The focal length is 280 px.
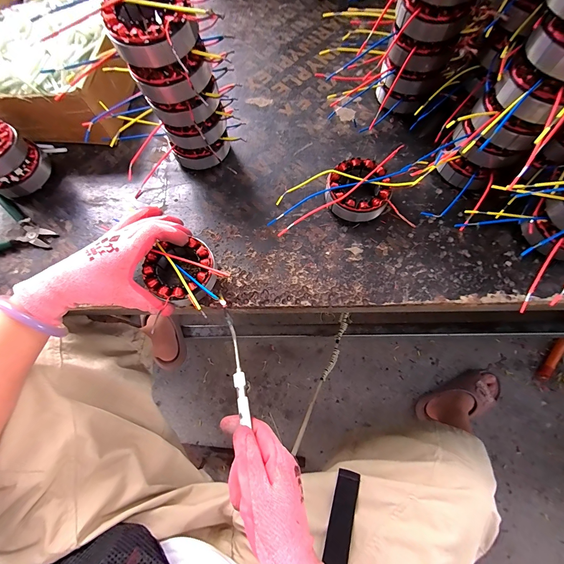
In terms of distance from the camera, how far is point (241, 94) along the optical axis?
486 millimetres

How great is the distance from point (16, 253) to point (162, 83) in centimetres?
31.6

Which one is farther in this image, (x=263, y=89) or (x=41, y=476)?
(x=263, y=89)

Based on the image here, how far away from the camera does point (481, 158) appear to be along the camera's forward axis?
0.369 meters

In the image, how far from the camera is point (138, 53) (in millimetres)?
270

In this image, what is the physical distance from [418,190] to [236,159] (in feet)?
0.911

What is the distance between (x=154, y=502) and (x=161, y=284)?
276 millimetres

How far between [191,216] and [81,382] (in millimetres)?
255

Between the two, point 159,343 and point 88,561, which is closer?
point 88,561

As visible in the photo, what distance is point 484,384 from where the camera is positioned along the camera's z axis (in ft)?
2.530

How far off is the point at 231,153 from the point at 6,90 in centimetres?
31.1

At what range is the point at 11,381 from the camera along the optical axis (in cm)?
27.9

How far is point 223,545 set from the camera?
1.244 ft

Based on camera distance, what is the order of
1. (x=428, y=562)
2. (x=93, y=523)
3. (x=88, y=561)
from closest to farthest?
1. (x=88, y=561)
2. (x=93, y=523)
3. (x=428, y=562)

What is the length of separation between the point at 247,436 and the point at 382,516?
283mm

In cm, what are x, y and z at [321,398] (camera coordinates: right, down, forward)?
(11.7, 34.4, 83.7)

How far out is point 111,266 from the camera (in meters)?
0.302

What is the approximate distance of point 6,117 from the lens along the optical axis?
394 millimetres

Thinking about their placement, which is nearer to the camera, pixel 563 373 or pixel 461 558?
pixel 461 558

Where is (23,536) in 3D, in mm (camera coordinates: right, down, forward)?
(-270, 265, 293)

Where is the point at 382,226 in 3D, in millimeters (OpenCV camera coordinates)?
(141, -78, 399)

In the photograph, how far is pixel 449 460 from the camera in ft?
1.496

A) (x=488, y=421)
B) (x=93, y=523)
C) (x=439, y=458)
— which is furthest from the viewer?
(x=488, y=421)
